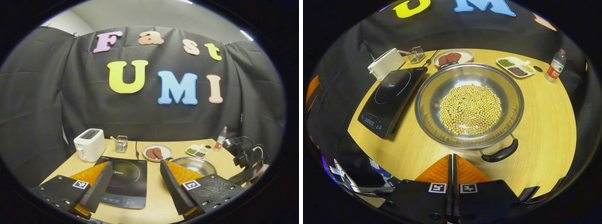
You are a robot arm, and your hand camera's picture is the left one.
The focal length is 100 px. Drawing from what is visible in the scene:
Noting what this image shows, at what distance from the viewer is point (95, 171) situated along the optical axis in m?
0.10

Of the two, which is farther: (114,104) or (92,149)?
(114,104)

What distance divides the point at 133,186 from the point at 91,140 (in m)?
0.38

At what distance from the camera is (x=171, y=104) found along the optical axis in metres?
0.87

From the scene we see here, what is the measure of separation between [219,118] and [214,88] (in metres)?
0.38

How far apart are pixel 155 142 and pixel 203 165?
52.7 cm

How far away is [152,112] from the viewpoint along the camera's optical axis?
871 mm

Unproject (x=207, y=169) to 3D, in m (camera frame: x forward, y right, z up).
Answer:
(0.402, 0.350, -0.366)

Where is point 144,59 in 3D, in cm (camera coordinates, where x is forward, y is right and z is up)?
(78.5, -3.4, 54.7)

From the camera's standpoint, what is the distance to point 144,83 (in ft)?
2.71

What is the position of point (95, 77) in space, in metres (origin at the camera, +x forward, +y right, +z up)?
(0.781, -0.491, 0.377)

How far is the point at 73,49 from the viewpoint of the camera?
2.244ft

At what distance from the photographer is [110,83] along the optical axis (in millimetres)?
799

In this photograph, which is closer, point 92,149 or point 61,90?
point 92,149

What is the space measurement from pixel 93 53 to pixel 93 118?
0.77 meters

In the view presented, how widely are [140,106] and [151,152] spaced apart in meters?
0.44

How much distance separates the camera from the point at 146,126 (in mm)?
890

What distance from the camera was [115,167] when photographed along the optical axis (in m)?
0.43

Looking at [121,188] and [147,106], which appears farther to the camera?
[147,106]

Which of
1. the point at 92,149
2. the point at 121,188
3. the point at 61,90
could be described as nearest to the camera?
the point at 121,188

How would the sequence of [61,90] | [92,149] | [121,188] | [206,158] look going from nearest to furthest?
[121,188] → [92,149] → [206,158] → [61,90]

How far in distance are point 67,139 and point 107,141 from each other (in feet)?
1.94

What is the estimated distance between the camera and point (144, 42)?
755 mm
